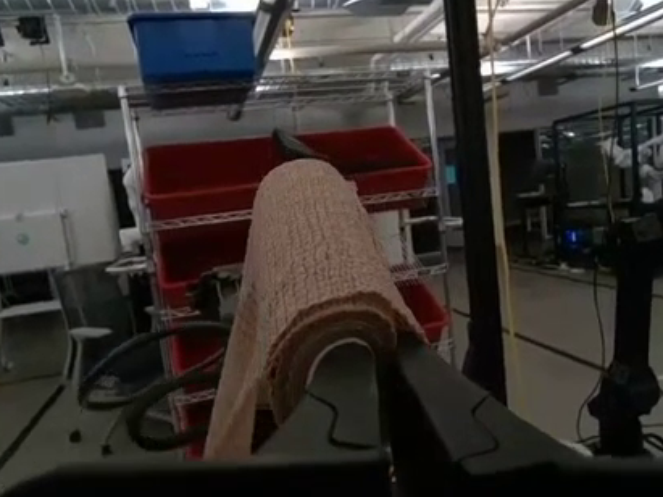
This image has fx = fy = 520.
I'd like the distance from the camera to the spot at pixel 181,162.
219 centimeters

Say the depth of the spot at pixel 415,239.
273 centimeters

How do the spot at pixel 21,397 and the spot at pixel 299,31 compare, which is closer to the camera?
the spot at pixel 21,397

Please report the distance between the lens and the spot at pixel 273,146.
224 centimeters

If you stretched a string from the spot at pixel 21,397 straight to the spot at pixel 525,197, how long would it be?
532 centimeters

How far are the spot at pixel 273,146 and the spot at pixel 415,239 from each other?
93 centimeters

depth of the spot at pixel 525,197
591 centimeters

